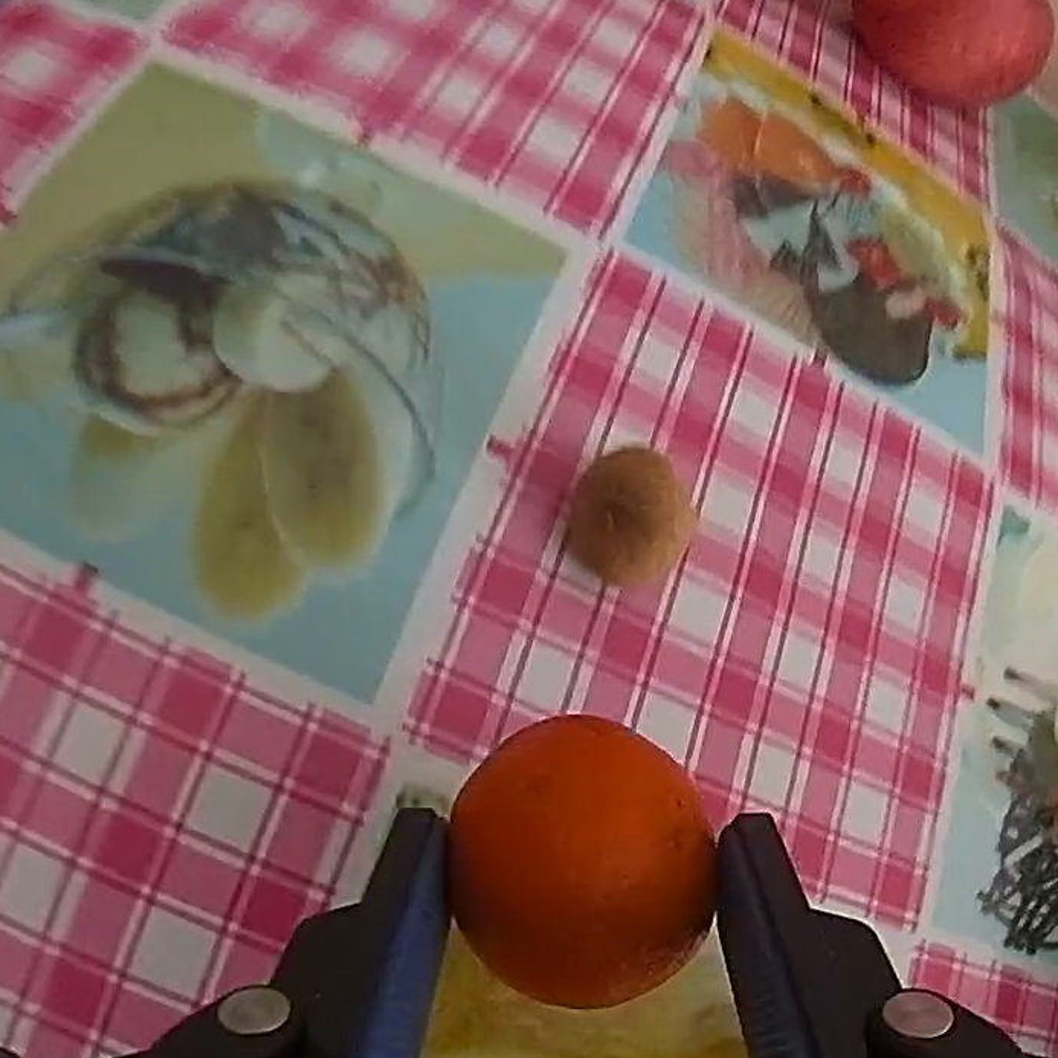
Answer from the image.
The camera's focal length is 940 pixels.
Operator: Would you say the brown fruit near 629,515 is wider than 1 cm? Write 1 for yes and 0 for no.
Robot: 1
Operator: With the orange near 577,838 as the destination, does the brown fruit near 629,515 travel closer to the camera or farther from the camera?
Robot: closer
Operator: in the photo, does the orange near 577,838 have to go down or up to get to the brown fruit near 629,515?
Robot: up
